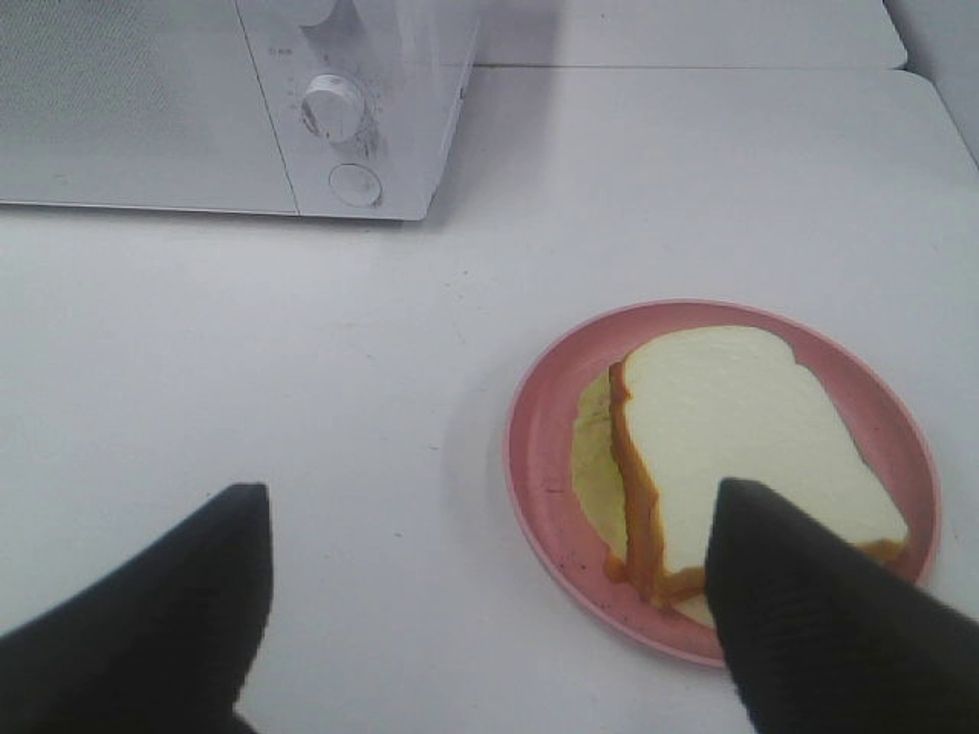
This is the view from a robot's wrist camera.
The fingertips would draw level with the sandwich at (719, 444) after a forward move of 21.6 cm.
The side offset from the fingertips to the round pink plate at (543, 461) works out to 3.4 cm right.
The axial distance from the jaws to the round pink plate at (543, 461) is 25.5 cm.
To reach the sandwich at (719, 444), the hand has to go right.
